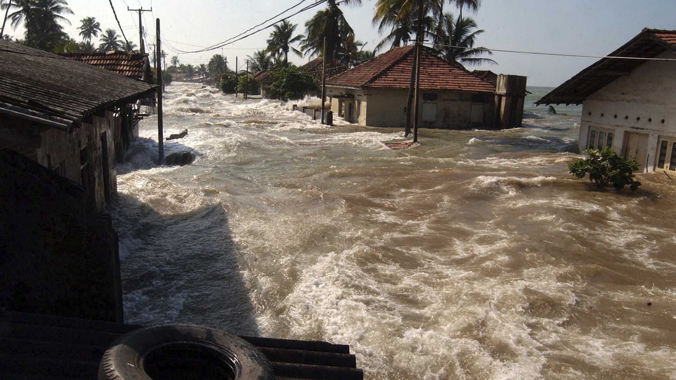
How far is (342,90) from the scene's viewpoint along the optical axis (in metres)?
37.8

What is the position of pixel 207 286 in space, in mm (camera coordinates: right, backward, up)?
(-2142, -8898, -1588)

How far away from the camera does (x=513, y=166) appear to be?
66.0 feet

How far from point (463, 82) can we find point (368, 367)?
29.3 m

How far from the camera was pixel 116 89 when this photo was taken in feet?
34.4

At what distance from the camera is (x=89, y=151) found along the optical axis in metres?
10.7

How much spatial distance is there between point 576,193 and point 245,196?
30.1ft

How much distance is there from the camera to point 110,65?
21109 millimetres

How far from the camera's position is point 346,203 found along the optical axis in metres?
13.9

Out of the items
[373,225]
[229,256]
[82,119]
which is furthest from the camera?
[373,225]

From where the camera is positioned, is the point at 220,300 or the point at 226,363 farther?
the point at 220,300

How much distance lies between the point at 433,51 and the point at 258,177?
93.4ft

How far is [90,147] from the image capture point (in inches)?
427

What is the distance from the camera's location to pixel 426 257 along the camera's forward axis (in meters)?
10.3

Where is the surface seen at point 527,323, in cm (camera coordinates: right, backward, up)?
(264, -758, -187)

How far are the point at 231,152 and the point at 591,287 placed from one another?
16.3 metres

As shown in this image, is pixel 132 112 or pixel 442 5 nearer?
pixel 132 112

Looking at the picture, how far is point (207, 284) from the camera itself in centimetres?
900

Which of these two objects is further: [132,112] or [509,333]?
[132,112]

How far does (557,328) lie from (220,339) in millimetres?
5388

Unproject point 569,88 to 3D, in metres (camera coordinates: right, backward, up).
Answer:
(8.40, -19.72, 3.69)

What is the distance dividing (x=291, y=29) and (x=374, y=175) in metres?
55.3

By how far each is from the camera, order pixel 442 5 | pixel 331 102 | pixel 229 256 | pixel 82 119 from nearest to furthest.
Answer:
pixel 82 119 → pixel 229 256 → pixel 442 5 → pixel 331 102
